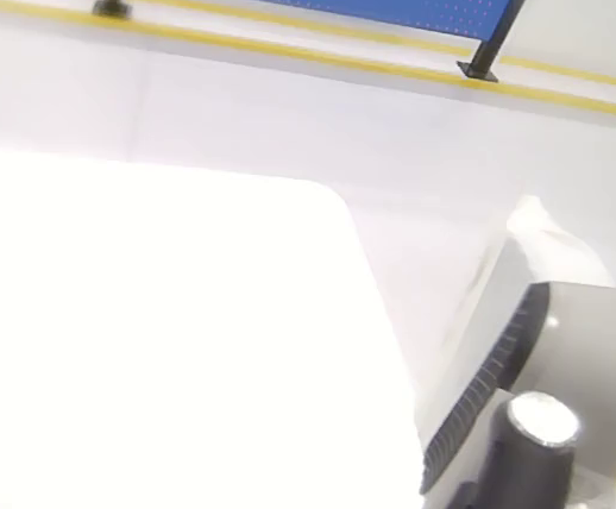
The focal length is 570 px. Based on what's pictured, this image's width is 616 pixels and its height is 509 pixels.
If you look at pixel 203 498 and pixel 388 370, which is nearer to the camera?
pixel 203 498

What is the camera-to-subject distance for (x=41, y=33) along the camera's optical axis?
1.69 m

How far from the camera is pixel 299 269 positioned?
40.8 centimetres

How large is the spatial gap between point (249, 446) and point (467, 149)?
1715 millimetres

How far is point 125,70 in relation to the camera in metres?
1.67

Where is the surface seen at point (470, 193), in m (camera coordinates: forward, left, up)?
(1.712, -0.453, 0.172)

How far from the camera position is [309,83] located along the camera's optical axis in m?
1.89

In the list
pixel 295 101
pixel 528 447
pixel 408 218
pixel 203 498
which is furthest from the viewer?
pixel 295 101

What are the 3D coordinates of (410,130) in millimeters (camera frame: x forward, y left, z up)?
(1860, -317, 387)

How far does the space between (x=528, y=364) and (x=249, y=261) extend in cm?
32.5

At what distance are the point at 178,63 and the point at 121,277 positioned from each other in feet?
5.14

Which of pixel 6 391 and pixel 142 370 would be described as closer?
pixel 6 391

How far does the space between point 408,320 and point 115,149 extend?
2.721 ft

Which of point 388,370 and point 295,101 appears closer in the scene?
point 388,370

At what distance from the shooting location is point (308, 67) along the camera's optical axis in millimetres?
1972

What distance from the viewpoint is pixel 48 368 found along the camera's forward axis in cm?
29.7

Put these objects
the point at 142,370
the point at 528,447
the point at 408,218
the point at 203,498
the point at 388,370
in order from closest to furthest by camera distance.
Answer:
1. the point at 528,447
2. the point at 203,498
3. the point at 142,370
4. the point at 388,370
5. the point at 408,218

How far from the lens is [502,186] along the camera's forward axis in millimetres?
1778

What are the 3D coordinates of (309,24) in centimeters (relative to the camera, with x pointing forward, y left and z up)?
(208.0, -0.8, 83.0)

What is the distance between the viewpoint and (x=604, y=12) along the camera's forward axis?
86.17 inches

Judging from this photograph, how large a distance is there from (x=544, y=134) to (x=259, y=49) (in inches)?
39.55

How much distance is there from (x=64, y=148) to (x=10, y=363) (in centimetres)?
121.9

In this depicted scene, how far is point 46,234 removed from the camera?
36.4cm
